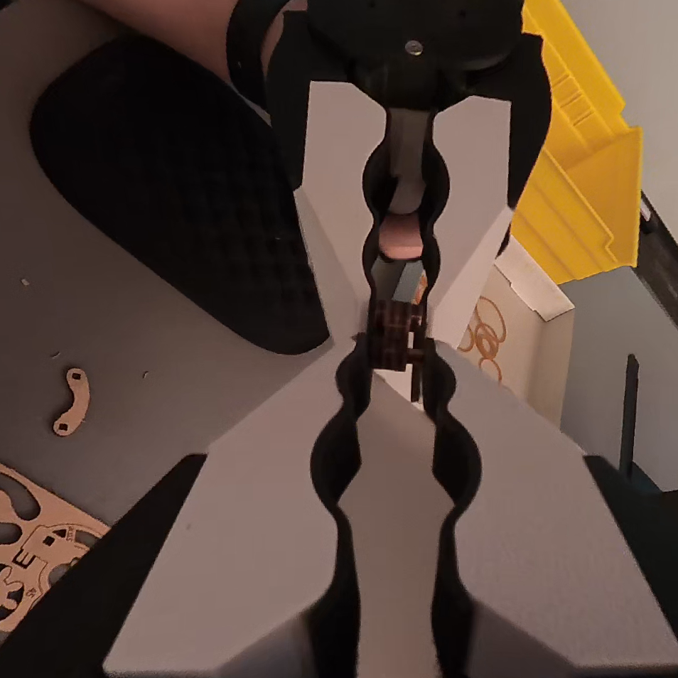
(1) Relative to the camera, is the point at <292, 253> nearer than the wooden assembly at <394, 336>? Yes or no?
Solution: no
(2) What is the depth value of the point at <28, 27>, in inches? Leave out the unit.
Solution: 12.7
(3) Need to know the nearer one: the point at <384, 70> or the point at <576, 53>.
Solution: point at <384, 70>
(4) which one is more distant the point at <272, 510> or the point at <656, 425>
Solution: point at <656, 425>
